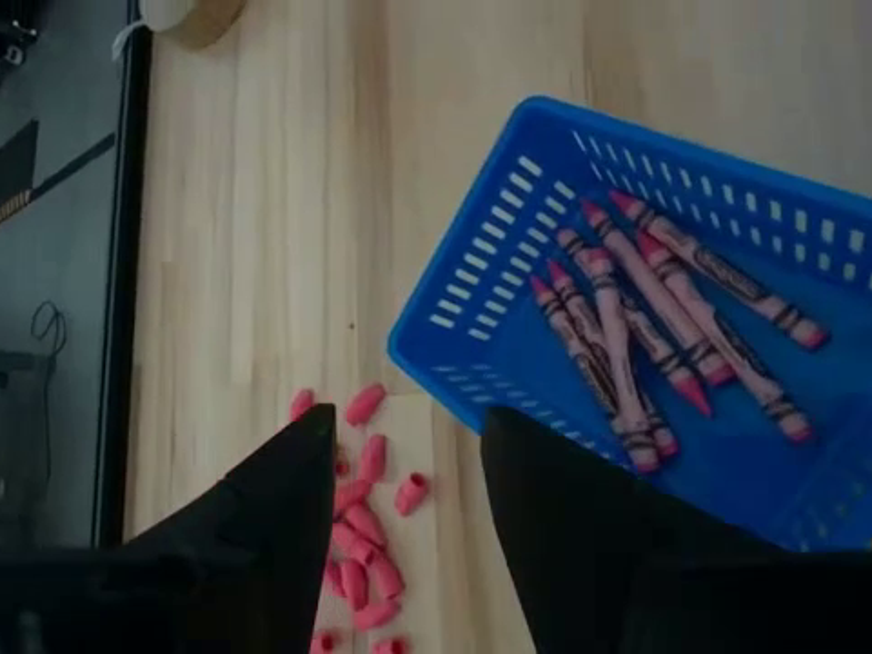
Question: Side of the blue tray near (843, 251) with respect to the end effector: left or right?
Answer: right

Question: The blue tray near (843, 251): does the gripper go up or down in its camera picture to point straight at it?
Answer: up

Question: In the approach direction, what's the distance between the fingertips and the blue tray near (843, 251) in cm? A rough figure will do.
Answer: approximately 7 cm

